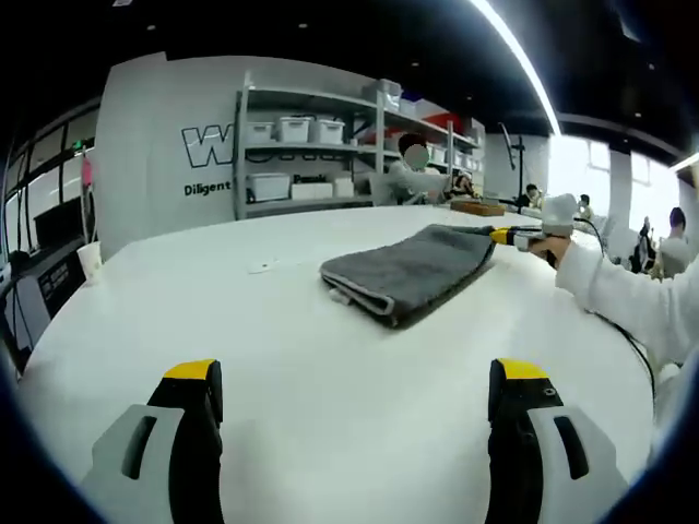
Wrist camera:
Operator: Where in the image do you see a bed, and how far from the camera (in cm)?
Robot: No bed in view
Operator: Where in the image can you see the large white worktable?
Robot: 328,360
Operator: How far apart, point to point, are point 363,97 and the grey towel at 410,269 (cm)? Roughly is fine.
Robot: 314cm
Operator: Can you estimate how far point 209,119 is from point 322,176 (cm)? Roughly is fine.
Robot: 161cm
